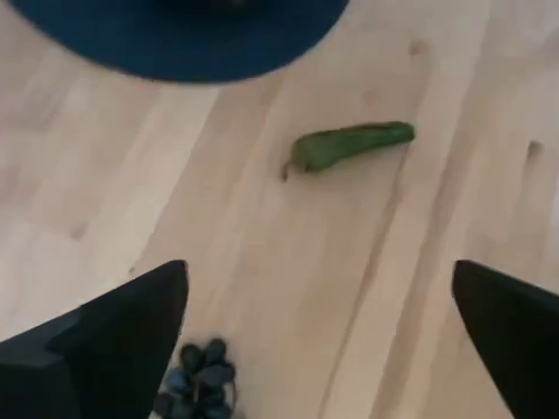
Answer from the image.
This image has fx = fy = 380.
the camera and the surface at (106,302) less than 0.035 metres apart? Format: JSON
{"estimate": false}
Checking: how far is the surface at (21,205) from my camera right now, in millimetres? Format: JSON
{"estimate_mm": 291}
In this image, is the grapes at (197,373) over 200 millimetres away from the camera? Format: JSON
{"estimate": true}
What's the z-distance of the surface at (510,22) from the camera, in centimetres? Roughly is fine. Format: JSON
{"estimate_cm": 44}
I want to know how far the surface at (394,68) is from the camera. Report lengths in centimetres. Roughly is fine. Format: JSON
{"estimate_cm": 39}
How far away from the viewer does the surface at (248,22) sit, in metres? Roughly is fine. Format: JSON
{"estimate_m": 0.36}
